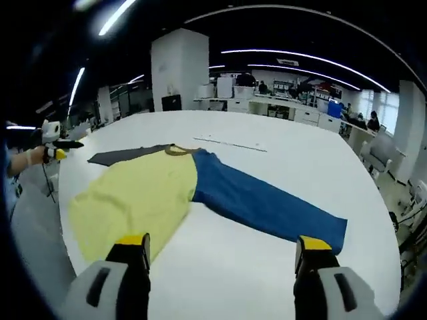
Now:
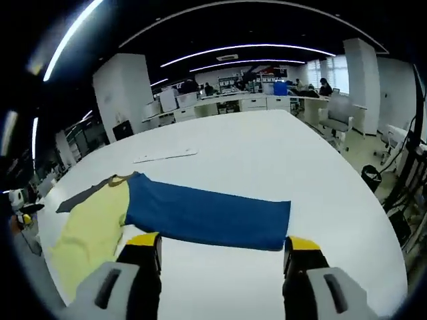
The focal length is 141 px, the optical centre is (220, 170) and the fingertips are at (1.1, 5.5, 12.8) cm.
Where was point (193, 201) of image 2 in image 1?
[271, 197]
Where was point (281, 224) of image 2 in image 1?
[339, 238]
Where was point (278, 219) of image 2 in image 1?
[337, 233]
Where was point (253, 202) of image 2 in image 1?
[320, 212]
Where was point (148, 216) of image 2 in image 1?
[222, 198]
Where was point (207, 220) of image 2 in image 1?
[285, 218]
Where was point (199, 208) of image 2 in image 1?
[278, 205]
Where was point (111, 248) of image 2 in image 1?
[170, 222]
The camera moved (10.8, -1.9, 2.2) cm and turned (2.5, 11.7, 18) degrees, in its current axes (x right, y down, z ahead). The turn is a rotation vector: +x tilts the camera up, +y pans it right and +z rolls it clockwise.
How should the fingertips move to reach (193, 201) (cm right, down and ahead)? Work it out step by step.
In image 1: (271, 197)
Lens distortion: too large to triangulate
Depth ≈ 25.0 cm
Right of the camera ≈ -5.0 cm
Down from the camera ≈ 5.7 cm
Offset = (right, down, depth) - fingertips = (-5.0, 5.7, 25.0) - (1.1, 5.5, 12.8) = (-6.1, 0.2, 12.2) cm
If I closed now, would that point be between the fingertips? no
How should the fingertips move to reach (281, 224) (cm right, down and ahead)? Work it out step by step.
In image 1: (339, 238)
Lens distortion: too large to triangulate
Depth ≈ 17.3 cm
Right of the camera ≈ 8.5 cm
Down from the camera ≈ 7.5 cm
Offset = (right, down, depth) - fingertips = (8.5, 7.5, 17.3) - (1.1, 5.5, 12.8) = (7.4, 2.0, 4.5) cm
If I closed now, would that point be between the fingertips? no
